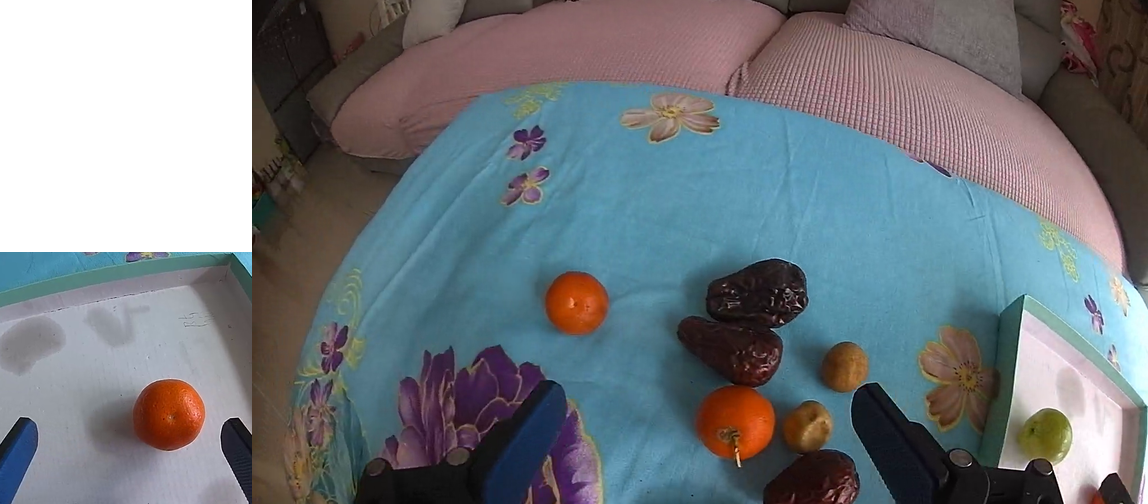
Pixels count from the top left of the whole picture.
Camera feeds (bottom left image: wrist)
Judging by the image, how wide do you think the round orange tangerine at column 168, row 415 is? [m] Return JSON.
Answer: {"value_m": 0.039}
Pick the farther one: the round orange tangerine at column 168, row 415 or the tray at column 87, row 282. Return JSON.
Answer: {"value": "tray"}
